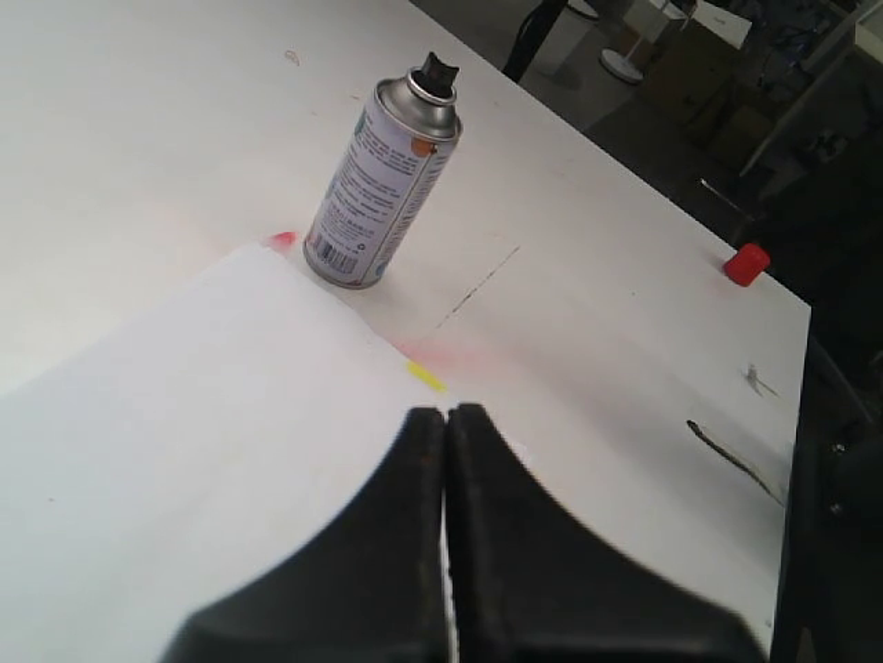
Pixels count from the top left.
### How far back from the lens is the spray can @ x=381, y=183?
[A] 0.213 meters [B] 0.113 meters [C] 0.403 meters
[C]

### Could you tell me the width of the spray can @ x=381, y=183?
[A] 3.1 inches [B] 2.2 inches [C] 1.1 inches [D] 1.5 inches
[B]

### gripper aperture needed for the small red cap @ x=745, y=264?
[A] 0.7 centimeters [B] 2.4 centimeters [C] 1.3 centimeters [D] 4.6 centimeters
[D]

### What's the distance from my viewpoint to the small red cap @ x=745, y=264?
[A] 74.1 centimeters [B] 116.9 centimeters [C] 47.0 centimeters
[A]

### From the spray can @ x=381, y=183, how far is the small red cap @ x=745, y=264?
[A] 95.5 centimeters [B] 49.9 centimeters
[B]

